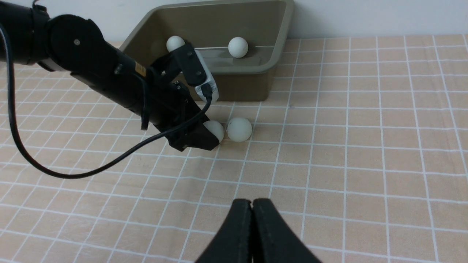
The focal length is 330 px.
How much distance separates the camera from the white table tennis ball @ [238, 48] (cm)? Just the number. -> 65.4
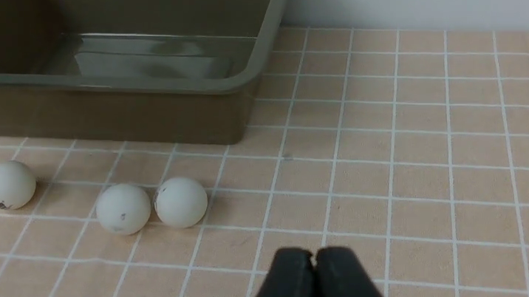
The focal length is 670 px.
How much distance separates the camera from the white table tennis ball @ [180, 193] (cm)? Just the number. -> 50.5
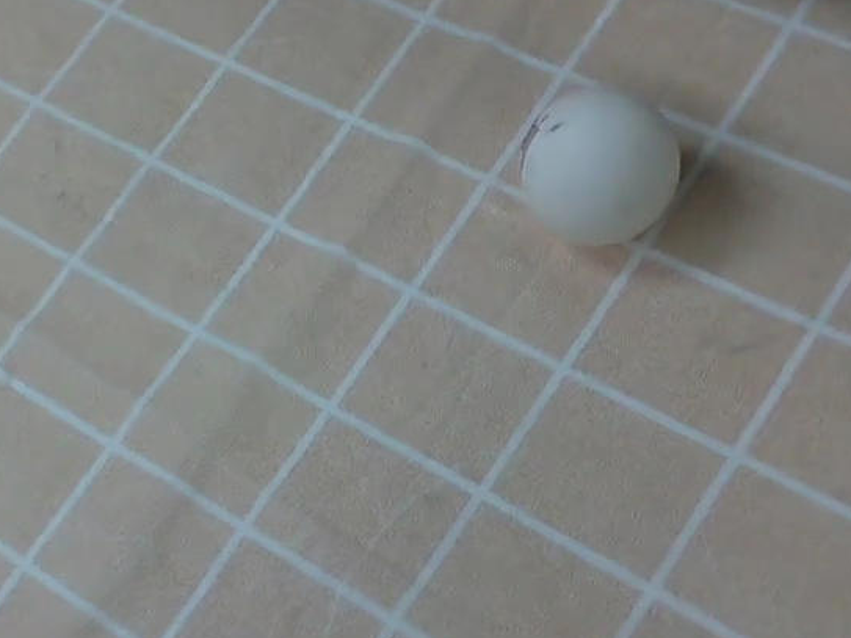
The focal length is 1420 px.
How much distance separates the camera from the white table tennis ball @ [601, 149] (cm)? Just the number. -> 35.1
